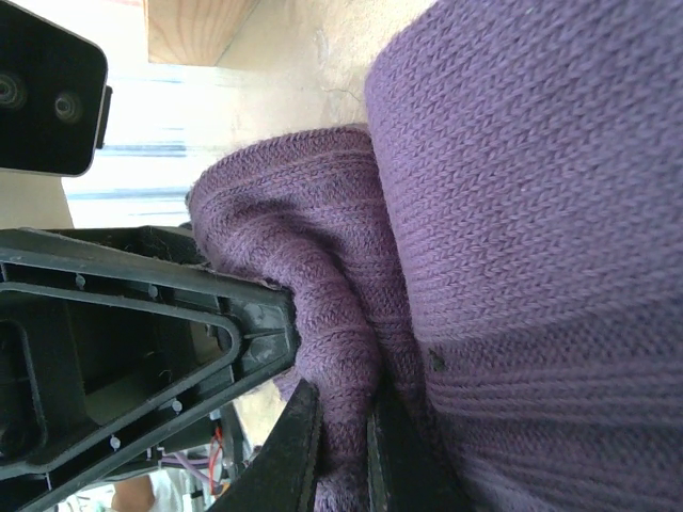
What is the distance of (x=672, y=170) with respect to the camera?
0.141 feet

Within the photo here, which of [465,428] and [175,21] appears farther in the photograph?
[175,21]

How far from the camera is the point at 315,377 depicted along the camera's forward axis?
78mm

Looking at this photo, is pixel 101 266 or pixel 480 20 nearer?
pixel 480 20

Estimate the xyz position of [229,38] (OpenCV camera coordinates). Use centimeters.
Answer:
(-6.8, -13.4, 26.1)

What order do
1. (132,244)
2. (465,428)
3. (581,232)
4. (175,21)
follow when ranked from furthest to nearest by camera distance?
(175,21) → (132,244) → (465,428) → (581,232)

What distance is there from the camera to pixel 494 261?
6.0 centimetres

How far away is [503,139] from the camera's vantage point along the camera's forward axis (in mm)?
55

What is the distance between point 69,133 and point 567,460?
0.559 ft

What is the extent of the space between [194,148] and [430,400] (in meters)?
0.50

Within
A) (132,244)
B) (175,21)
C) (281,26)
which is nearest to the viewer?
(132,244)

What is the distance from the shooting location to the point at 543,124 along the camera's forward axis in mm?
51

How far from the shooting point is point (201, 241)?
0.10 metres

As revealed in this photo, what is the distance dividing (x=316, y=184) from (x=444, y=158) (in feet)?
0.11

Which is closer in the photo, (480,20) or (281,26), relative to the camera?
(480,20)

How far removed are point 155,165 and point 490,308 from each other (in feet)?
2.26

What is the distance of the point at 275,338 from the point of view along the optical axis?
0.274ft

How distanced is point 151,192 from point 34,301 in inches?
24.85

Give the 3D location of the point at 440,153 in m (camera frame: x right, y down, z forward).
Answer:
(0.015, -0.015, 0.063)

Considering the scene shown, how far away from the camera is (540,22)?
4.9 cm

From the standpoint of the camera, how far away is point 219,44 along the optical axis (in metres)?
0.27

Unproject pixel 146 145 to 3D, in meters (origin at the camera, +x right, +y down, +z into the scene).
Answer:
(-0.297, -0.166, 0.645)

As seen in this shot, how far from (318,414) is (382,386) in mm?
14
